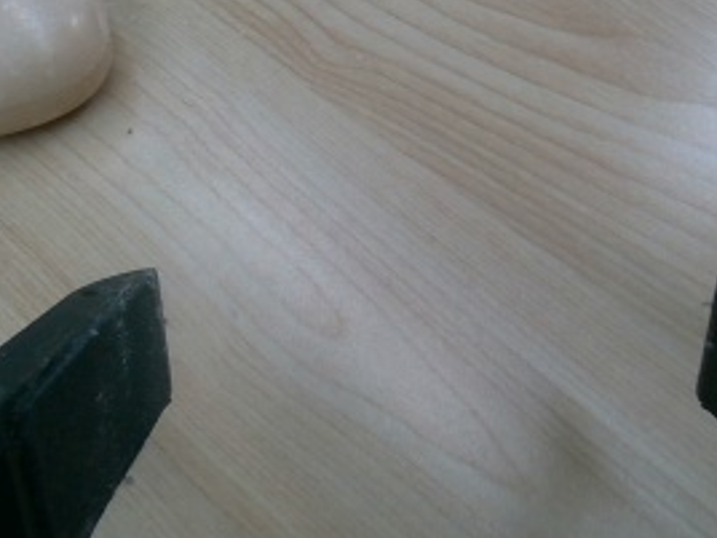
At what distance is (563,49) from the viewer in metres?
0.169

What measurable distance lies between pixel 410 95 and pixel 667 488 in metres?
0.114

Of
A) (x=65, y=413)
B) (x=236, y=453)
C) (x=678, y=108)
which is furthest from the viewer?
(x=678, y=108)

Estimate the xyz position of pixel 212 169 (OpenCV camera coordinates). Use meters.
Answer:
(-0.037, -0.025, 0.148)

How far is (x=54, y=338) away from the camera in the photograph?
0.072 meters

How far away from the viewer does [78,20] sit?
14.5 centimetres

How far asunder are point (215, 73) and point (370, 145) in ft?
0.161

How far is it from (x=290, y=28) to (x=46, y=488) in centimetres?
14.3

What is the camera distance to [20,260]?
136mm

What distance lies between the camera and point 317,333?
12.9 centimetres

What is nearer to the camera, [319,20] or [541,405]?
[541,405]

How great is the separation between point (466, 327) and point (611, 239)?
0.145 feet

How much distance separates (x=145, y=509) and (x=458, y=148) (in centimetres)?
11.0

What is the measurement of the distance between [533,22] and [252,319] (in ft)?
0.404

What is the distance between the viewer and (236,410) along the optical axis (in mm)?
122

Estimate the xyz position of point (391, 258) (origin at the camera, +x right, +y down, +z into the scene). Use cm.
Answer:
(0.8, -0.3, 13.7)

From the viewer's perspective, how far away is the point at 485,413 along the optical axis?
0.399 ft

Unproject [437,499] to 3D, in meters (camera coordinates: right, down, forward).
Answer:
(0.016, 0.045, 0.114)

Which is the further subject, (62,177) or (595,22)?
(595,22)

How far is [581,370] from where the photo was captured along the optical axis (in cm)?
12.6

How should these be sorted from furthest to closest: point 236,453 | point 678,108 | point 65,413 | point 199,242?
point 678,108 > point 199,242 > point 236,453 > point 65,413

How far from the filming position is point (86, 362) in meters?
0.073

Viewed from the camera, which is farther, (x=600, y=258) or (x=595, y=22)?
(x=595, y=22)
